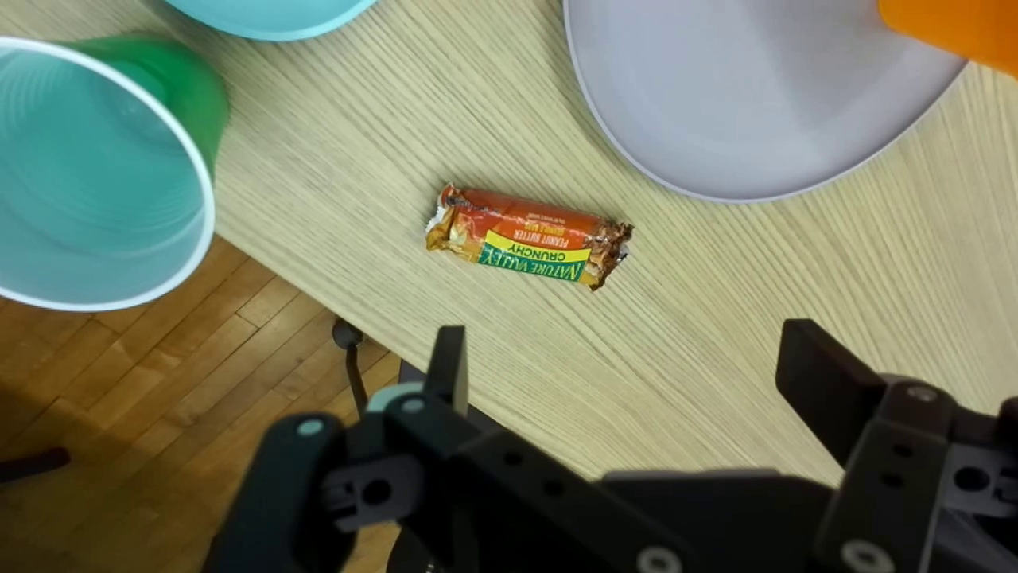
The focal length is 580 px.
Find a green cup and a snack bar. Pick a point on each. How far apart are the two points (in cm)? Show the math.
Green cup: at (119, 170), depth ≈ 26.9 cm
Snack bar: at (530, 235), depth ≈ 33.7 cm
Difference in the image plane ≈ 19.3 cm
Depth difference = 33.7 - 26.9 = 6.8 cm
Total distance = sqrt(difference in the image plane^2 + depth difference^2) = sqrt(19.3^2 + 6.8^2) = 20.5 cm
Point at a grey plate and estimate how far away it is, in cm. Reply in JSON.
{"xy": [755, 95], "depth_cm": 34.1}
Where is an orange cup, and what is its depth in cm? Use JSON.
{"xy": [958, 28], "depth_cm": 28.1}
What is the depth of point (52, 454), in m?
1.272
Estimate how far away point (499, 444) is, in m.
0.097
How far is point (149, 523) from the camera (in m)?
1.453
